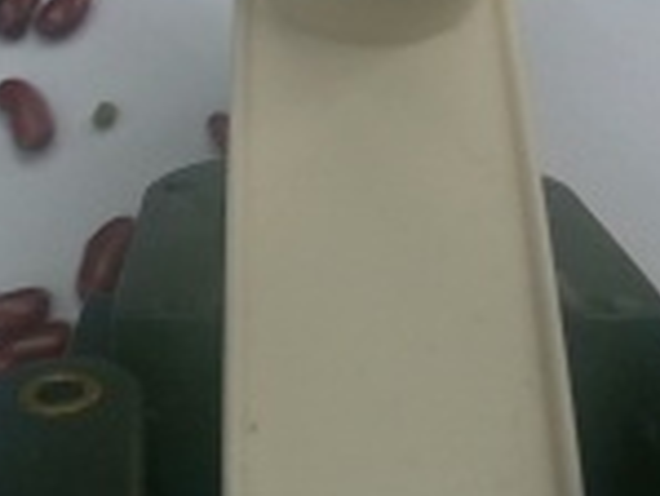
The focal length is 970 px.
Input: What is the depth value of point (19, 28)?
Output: It's roughly 19.1 cm from the lens.
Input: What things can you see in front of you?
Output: Reddish-brown beans, a small green bit, a long cream-coloured object, dark green gripper parts, a pale surface
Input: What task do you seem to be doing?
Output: I seem to be using a long cream-coloured tool near some scattered beans.
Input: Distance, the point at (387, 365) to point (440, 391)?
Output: About 0.5 cm apart.
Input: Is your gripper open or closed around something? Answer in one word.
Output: Closed
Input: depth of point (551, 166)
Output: 20.1 cm.
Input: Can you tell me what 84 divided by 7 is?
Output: 84 divided by 7 is 12.
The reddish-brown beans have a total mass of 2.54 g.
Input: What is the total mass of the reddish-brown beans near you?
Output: The reddish-brown beans have a total mass of 2.54 g.
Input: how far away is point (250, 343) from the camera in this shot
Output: Point (250, 343) sits about 7.6 cm away.
